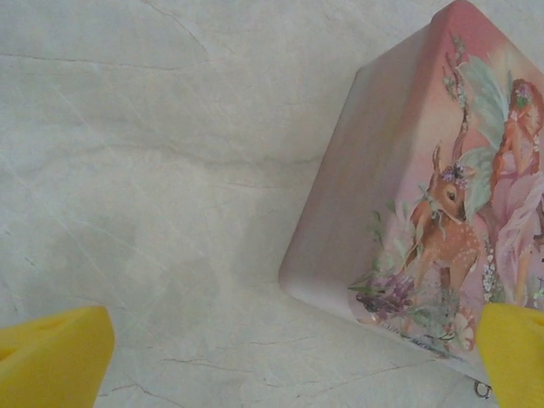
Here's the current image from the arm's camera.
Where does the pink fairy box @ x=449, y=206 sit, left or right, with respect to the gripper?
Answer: right
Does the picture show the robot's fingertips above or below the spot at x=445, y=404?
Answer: above
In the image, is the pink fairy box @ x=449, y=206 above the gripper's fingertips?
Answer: yes
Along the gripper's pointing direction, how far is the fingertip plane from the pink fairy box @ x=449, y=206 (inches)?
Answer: 3.0
